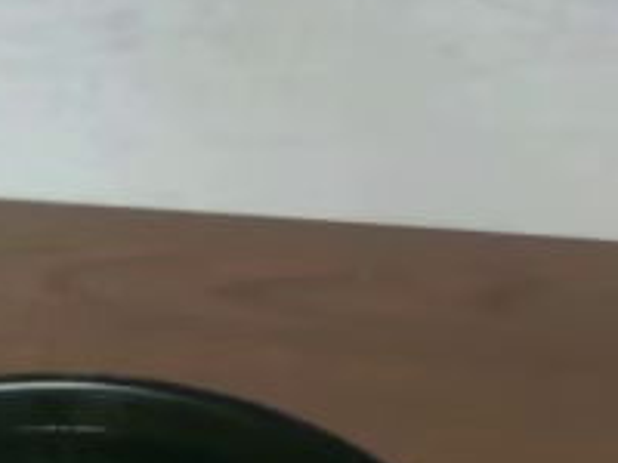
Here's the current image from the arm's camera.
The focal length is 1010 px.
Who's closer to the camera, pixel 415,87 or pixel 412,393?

Pixel 412,393.

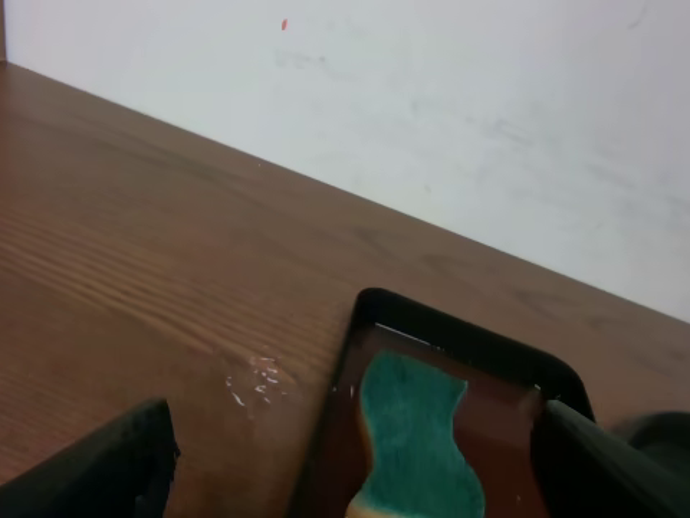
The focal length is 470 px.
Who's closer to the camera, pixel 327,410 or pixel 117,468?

Pixel 117,468.

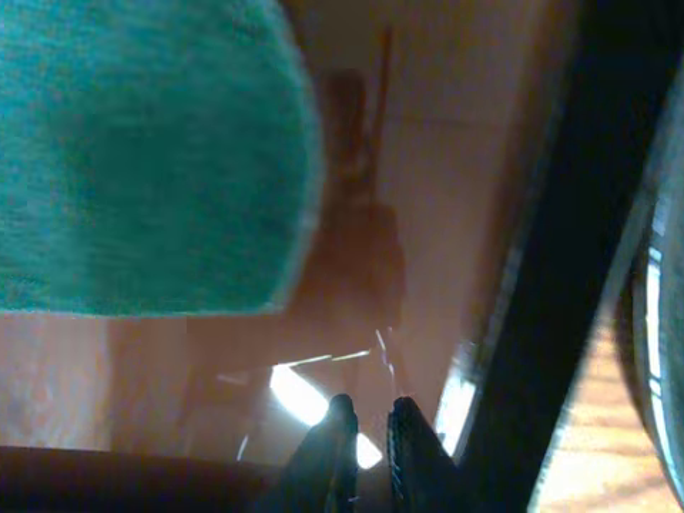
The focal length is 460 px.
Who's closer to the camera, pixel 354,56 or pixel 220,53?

Pixel 220,53.

